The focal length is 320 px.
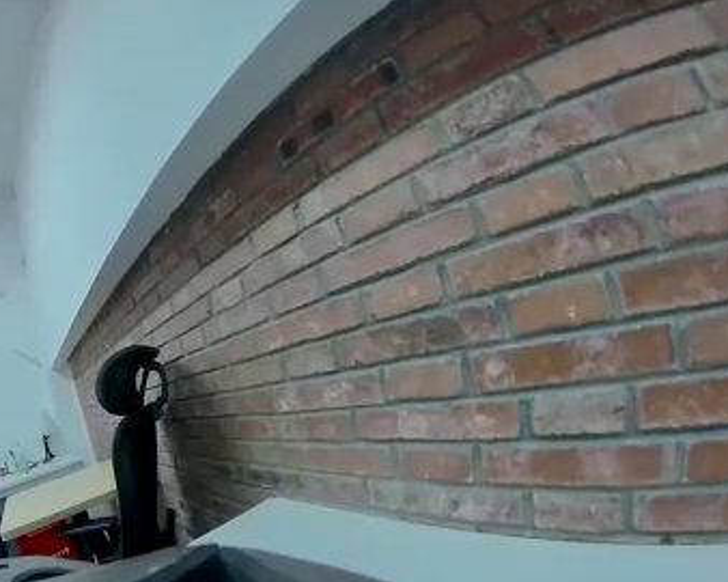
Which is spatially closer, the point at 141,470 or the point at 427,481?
the point at 427,481

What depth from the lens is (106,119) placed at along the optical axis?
0.63m

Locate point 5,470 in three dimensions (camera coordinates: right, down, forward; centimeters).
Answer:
(-180.8, 83.0, 81.6)

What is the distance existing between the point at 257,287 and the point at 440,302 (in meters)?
0.33

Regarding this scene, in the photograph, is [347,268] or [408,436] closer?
[408,436]

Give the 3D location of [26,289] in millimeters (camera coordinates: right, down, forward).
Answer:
(-2279, -201, 1541)

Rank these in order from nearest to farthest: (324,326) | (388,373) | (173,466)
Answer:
(388,373) → (324,326) → (173,466)

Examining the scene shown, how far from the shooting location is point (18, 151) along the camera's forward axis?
1527 millimetres

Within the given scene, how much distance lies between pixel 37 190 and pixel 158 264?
118.8 cm

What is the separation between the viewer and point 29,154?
1.27m

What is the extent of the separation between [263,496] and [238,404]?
0.721 feet

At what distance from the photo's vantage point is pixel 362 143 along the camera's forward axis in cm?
48.4

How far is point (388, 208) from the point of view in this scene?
47.0cm

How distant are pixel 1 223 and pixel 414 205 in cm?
290.7

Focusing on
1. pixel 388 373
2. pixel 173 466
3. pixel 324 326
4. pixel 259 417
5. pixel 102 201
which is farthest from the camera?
pixel 173 466

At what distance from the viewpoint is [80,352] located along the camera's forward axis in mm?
1330

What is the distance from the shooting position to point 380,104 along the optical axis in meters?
0.47

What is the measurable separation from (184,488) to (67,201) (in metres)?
1.07

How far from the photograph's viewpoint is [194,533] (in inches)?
29.64

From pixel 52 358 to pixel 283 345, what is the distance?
1.75 metres

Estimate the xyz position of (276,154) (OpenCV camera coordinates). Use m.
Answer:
(-0.133, -0.238, 0.560)

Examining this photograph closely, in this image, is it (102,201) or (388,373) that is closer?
(388,373)

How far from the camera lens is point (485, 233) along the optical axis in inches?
16.13
